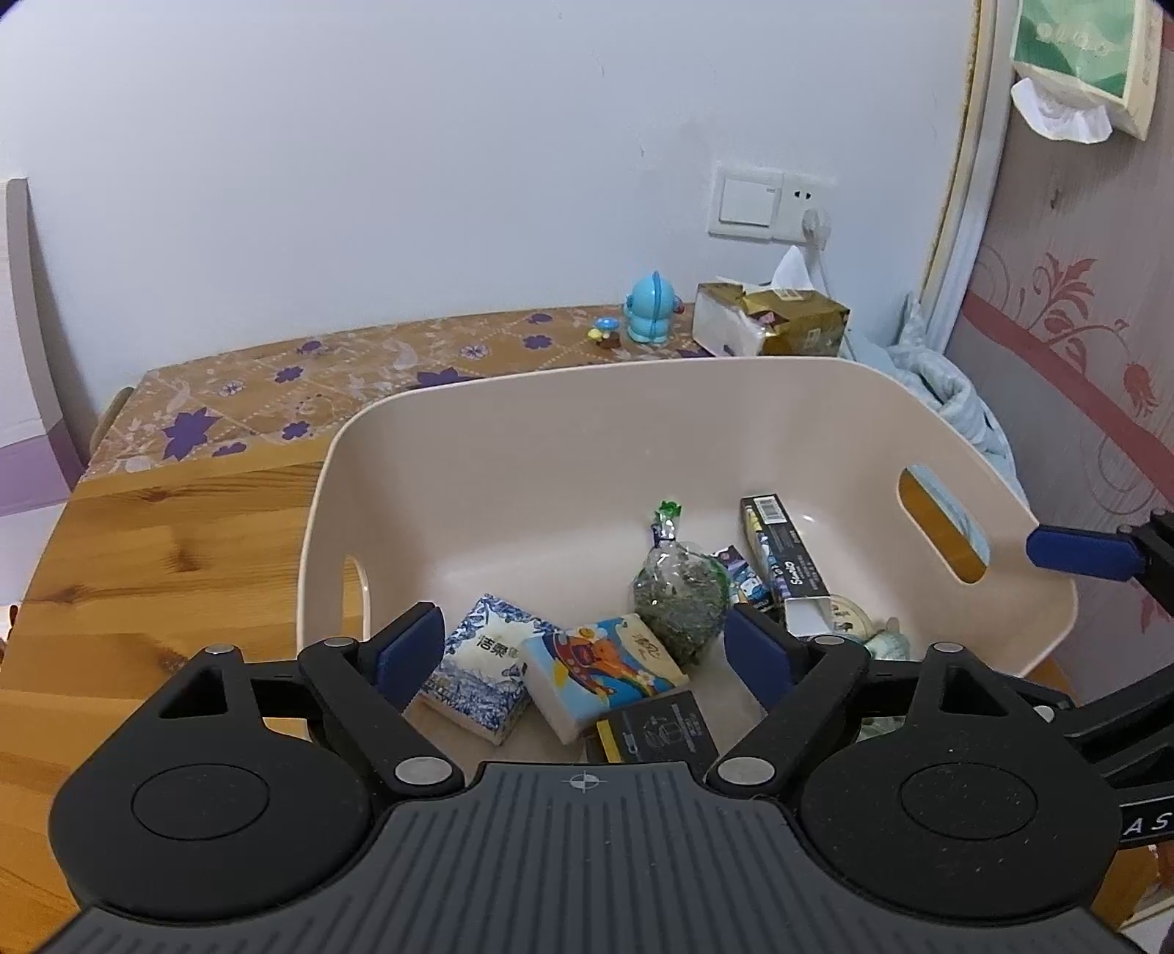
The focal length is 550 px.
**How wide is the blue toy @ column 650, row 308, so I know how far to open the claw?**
5.0 cm

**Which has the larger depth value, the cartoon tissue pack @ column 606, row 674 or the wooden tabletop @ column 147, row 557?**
the wooden tabletop

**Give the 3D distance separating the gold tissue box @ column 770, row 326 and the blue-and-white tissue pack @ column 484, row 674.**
38.4 cm

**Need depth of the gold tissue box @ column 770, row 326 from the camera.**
46.2 cm

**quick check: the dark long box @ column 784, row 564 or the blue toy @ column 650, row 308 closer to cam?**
the dark long box

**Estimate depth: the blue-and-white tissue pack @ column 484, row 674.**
23.9 cm

